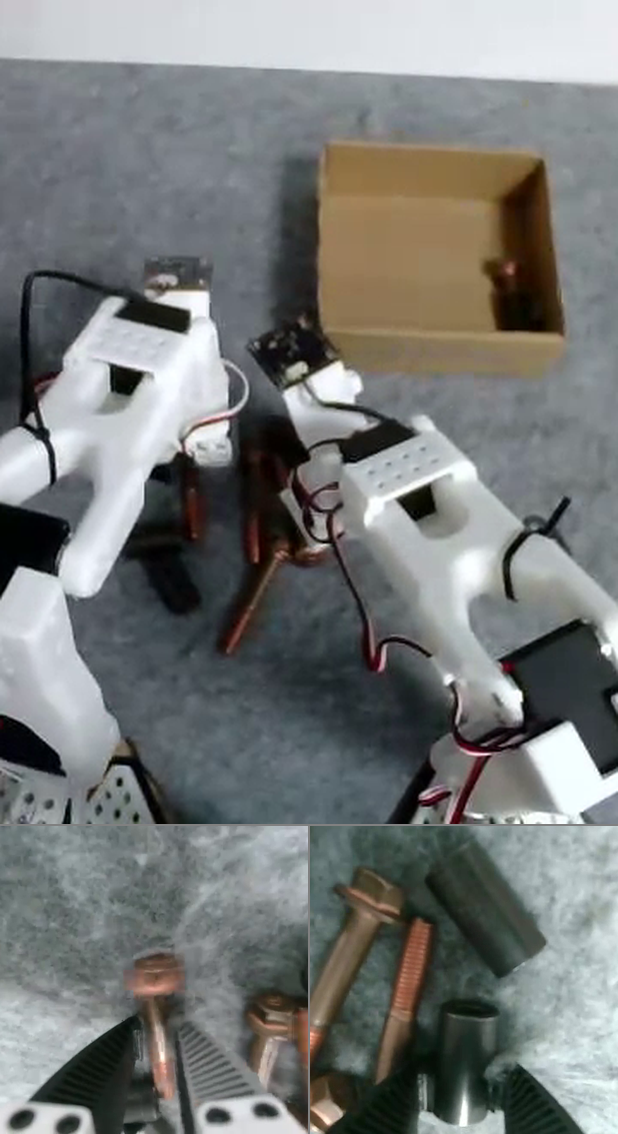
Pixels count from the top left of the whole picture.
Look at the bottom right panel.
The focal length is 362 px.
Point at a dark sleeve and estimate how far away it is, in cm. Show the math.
Position in the image: (466, 1040)
Opposite edges: (453, 1124), (472, 1000)
Size in the image = √((472 − 453)² + (1124 − 1000)²) = 125 px
Actual size ≈ 3.8 cm
Depth = focal length × actual size ÷ size in the image = 362 × 3.8 ÷ 125 = 11.0 cm
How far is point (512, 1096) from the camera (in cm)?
10.3
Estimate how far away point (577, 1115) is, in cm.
12.7
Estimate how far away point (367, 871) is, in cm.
10.4
